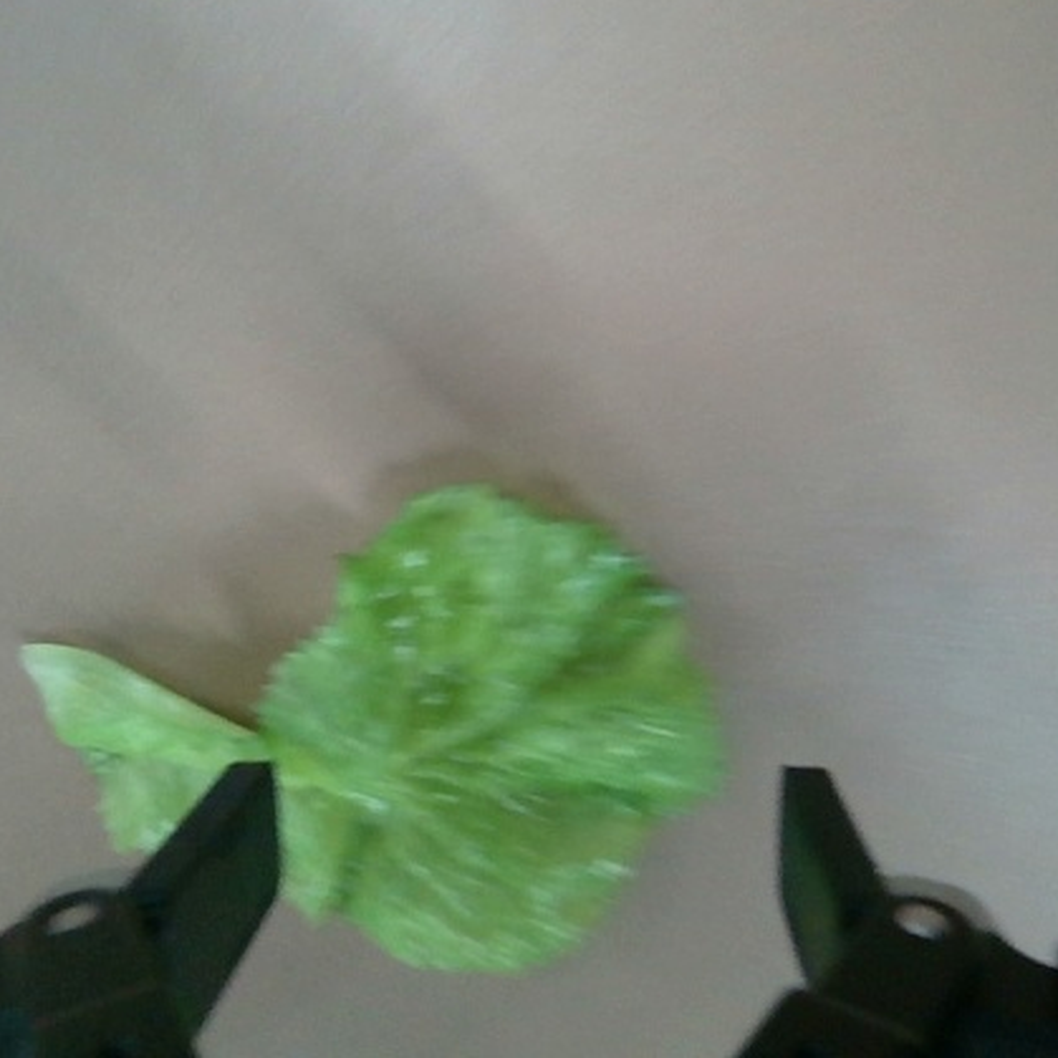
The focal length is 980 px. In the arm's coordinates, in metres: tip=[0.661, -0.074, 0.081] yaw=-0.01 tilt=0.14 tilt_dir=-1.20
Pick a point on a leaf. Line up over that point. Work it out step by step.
Leaf: pixel (458, 731)
Where the gripper would land: (529, 654)
Gap right in the image ≈ -0.018 m
Gap up in the image ≈ -0.020 m
Image right, in the arm's axes = (cos(yaw), sin(yaw)) = (cos(-0.01), sin(-0.01)) = (1.000, -0.010)
Image up, in the arm's axes = (-sin(yaw), cos(yaw)) = (0.010, 1.000)
Move = gap right · image right + gap up · image up = -0.018 · (1.000, -0.010) + (-0.020) · (0.010, 1.000) = (-0.018, -0.020) m
New position = tip + move = (0.661, -0.074) + (-0.018, -0.020) = (0.643, -0.094) m
Length of the move = √((-0.018)² + (-0.020)²) = 0.027 m
Lined up before the move (within 0.02 m)? 0.027 ≥ 0.02, so no
